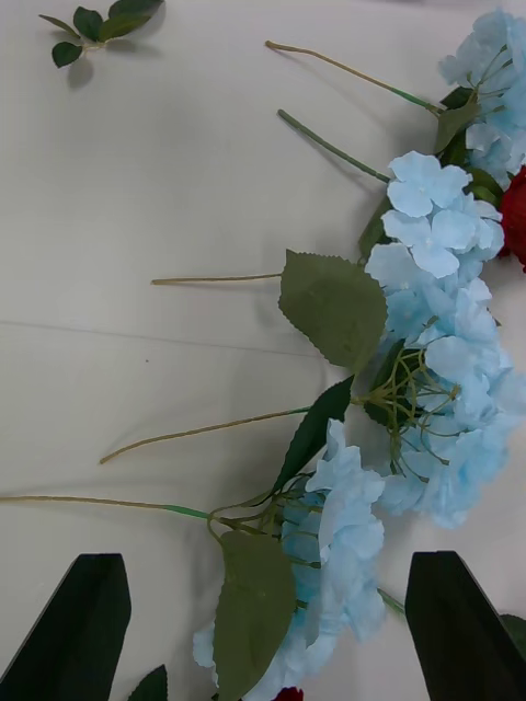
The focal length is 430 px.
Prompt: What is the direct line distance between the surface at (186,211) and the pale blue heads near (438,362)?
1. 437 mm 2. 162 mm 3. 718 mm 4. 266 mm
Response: 4. 266 mm

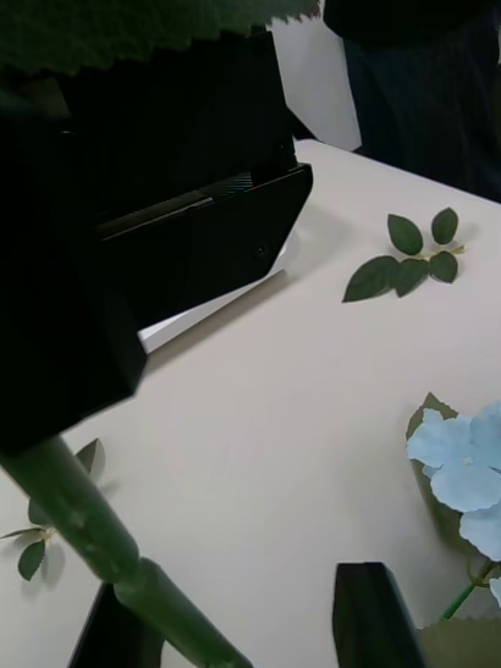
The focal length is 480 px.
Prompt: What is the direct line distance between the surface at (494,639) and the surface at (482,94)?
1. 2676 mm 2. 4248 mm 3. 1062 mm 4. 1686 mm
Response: 3. 1062 mm

